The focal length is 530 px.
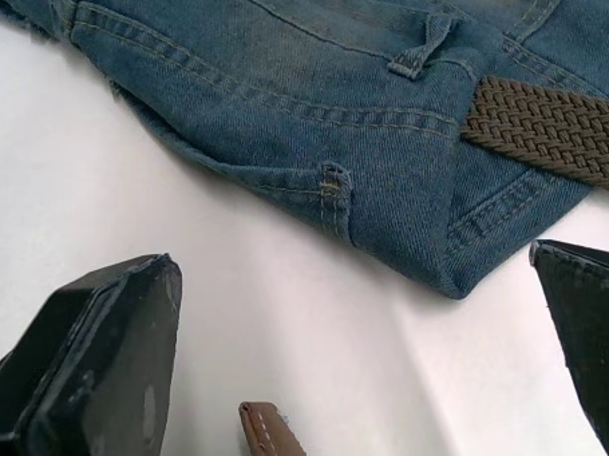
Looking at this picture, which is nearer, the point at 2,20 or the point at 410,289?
the point at 410,289

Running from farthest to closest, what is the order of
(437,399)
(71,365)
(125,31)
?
(125,31) → (437,399) → (71,365)

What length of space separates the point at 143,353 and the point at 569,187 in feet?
0.608

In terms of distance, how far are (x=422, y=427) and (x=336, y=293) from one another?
5.5 cm

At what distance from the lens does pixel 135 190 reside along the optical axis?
23.2cm

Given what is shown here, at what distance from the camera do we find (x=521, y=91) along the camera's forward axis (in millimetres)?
219

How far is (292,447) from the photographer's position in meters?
0.146

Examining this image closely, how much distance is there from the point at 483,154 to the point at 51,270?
0.591ft

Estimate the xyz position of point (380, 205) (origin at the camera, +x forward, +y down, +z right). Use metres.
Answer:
(0.183, -0.008, 0.026)

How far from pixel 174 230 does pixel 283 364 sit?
0.073 metres

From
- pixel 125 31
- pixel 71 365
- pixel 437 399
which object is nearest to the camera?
pixel 71 365

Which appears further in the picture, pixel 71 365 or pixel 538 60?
pixel 538 60

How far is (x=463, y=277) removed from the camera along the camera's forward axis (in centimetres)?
18.8

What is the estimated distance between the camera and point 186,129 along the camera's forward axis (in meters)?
0.225

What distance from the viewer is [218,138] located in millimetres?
220

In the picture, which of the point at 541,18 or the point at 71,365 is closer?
the point at 71,365

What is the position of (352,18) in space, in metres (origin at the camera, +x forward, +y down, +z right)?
(0.252, -0.102, 0.023)

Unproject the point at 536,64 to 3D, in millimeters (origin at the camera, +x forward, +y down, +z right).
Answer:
(238, -76, 107)

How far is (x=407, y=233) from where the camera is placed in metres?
0.178

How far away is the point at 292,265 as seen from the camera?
0.675 ft

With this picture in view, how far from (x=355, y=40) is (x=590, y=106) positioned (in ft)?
0.348

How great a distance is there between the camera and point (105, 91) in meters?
0.262

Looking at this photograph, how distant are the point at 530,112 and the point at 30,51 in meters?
0.255
